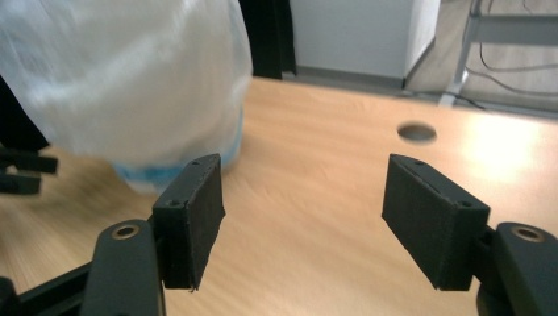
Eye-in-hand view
Prompt: Check: pixel (46, 181) nearer than 29 inches to camera?
Response: yes

Prompt: What's the depth to pixel (26, 232)? I need it in inches. No need to be exact.
Response: It's about 14 inches away.

Prompt: How far is pixel (165, 178) to pixel (26, 232)? I need it in inches. No need to be exact.
Response: About 7 inches.

Prompt: Give me the range from the camera to pixel (165, 178). I need it in inches. No need to be exact.
Response: 14 inches or so.

Prompt: What depth would a depth sensor at the camera report for pixel (123, 225)? I need it in inches. No need to be exact.
Response: Looks like 3 inches.

Prompt: Check the photo: how much farther is pixel (459, 171) than pixel (242, 273)? I need it in inches. No need to be exact.
Response: Pixel (459, 171) is 2 inches farther back.

Prompt: Tell me how far it is between pixel (459, 171) and pixel (46, 181). I need it in inches. No need to be exact.
Response: Estimated: 22 inches.

Prompt: How far is it from pixel (242, 273) over to pixel (74, 282)? I need it in inches. No need to be exact.
Response: About 9 inches.

